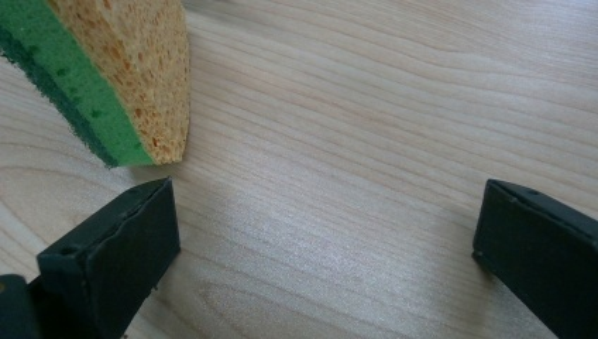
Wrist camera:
### Give me the depth of the surface at (399, 226).
Options: 0.100 m | 0.057 m
0.100 m

### Checking: how far is the surface at (133, 69) from my camera right now?
Options: 0.246 m | 0.075 m | 0.111 m | 0.165 m
0.075 m

### Which is farther from the spot the photo was taken from, the surface at (488, 31) or the surface at (550, 236)?
Options: the surface at (550, 236) | the surface at (488, 31)
the surface at (488, 31)

### Which of the two, the surface at (316, 14) or the surface at (436, 105), is further from the camera?
Options: the surface at (436, 105) | the surface at (316, 14)
the surface at (316, 14)

### Under 0.07 m from the camera, the surface at (230, 30)?
Options: Yes | No
No

### What's the as-the-crow-flies distance from the surface at (316, 14) to the surface at (488, 31)?
Options: 0.079 m | 0.043 m | 0.145 m | 0.265 m
0.079 m

### Find the distance between the surface at (550, 236) and the surface at (133, 69).
Options: 0.100 m | 0.164 m
0.100 m

